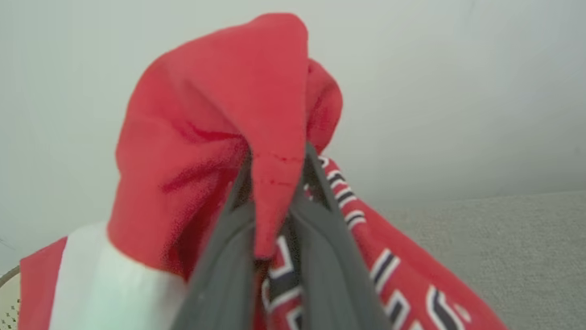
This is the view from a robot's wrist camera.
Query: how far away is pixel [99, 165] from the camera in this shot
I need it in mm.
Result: That's 467 mm.
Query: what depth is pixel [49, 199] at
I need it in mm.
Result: 506 mm.
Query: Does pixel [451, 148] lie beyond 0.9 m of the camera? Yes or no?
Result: no
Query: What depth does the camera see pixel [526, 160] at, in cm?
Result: It's roughly 43 cm from the lens.
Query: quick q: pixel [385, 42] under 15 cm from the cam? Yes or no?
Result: no
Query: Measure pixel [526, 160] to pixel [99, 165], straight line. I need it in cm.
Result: Somewhere around 48 cm.
